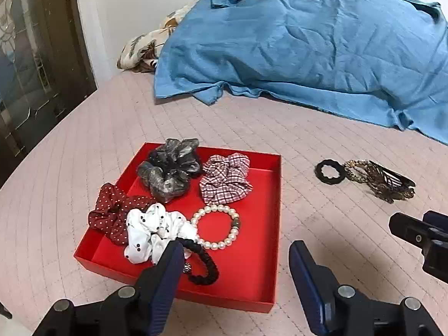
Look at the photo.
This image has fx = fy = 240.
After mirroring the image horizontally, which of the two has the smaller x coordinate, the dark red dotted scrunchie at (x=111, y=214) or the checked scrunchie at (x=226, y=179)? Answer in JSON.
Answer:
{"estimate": "the checked scrunchie"}
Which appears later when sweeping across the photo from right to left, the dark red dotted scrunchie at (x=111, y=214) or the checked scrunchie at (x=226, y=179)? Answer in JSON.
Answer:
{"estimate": "the dark red dotted scrunchie"}
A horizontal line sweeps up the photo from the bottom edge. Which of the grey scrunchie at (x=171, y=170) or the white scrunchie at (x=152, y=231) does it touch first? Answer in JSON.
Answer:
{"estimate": "the white scrunchie"}
